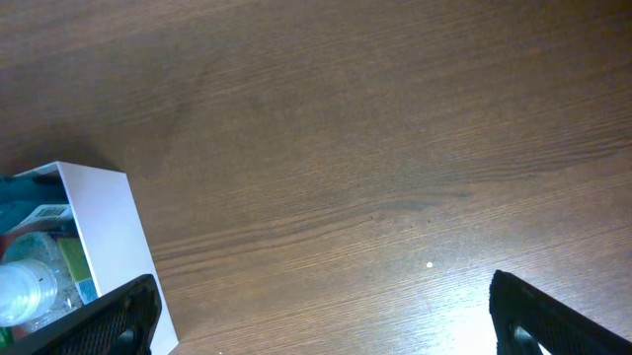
At what distance from the camera does pixel (x=62, y=148) appear?
(A) 1307 millimeters
(B) 2534 millimeters
(C) 348 millimeters
(D) 674 millimeters
C

Give me the depth of pixel (x=208, y=91).
(A) 716 millimeters
(B) 352 millimeters
B

Camera-to-pixel (x=371, y=282) range?
(A) 484 millimeters
(B) 332 millimeters
B

